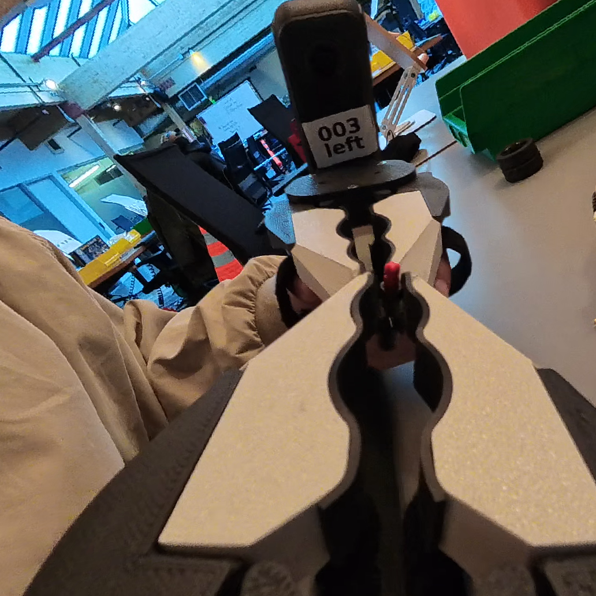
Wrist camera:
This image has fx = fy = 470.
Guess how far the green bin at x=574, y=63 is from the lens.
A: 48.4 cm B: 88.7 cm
A
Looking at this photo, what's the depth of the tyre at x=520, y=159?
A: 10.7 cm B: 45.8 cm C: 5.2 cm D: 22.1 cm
B
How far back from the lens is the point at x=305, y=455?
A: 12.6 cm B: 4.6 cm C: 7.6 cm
C
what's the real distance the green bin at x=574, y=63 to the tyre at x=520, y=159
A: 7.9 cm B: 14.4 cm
B
